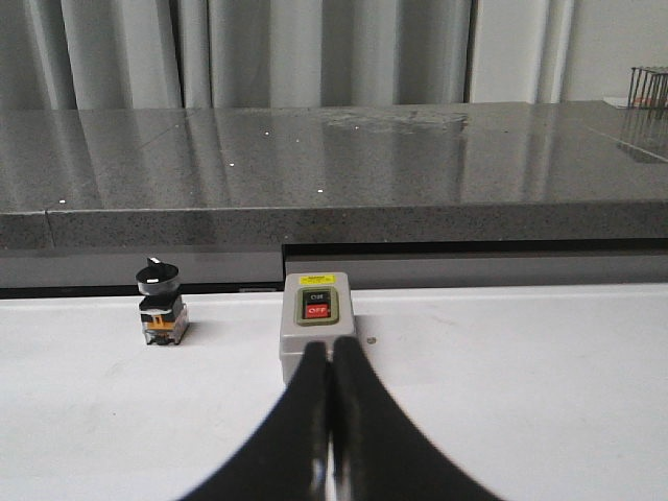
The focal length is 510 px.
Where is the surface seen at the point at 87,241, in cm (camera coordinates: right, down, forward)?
(-23.7, 0.3, 50.3)

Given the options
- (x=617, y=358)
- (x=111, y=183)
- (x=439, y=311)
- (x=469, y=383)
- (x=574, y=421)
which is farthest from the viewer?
(x=111, y=183)

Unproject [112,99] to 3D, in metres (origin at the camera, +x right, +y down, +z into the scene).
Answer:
(-0.456, -0.289, 1.081)

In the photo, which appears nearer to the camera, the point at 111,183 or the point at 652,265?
the point at 652,265

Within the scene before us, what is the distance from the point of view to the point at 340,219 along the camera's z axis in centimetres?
49.8

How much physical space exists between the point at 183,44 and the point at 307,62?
0.805 ft

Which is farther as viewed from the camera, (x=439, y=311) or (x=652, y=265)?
(x=652, y=265)

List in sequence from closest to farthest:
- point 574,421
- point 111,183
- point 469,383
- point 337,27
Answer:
point 574,421 → point 469,383 → point 111,183 → point 337,27

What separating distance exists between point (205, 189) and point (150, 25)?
0.598 metres

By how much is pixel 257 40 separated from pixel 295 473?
1.094 m

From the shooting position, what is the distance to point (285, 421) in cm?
7.9

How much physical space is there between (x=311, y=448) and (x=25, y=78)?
4.041ft

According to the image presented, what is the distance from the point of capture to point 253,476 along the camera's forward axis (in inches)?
2.53

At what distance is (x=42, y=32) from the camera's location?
100.1 cm

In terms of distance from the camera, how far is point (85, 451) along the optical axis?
0.345 m

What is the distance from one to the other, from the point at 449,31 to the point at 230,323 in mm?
800

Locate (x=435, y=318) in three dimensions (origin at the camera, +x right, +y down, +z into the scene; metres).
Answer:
(0.099, 0.075, 0.482)

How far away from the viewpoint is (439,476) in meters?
0.066

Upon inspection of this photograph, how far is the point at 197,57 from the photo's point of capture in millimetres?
1017

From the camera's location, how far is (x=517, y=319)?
479 mm

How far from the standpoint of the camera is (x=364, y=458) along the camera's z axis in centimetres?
7.0

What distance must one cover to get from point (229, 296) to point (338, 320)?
0.572ft

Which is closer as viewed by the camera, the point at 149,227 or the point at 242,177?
the point at 149,227
